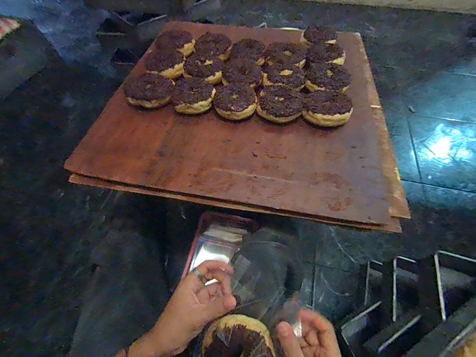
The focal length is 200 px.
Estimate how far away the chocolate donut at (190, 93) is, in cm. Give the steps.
Edges: (171, 96), (214, 96)
Real size ≈ 9.1 cm
Apparent size = 214 - 171 = 43 px
Depth = focal length · real size / apparent size = 200 · 9.1 / 43 = 42.3 cm
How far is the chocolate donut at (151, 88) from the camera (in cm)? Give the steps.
Edges: (122, 88), (174, 88)
Real size ≈ 11.3 cm
Apparent size = 174 - 122 = 52 px
Depth = focal length · real size / apparent size = 200 · 11.3 / 52 = 43.5 cm
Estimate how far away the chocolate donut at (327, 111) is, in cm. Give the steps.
Edges: (302, 110), (352, 110)
Real size ≈ 10.2 cm
Apparent size = 352 - 302 = 50 px
Depth = focal length · real size / apparent size = 200 · 10.2 / 50 = 40.8 cm
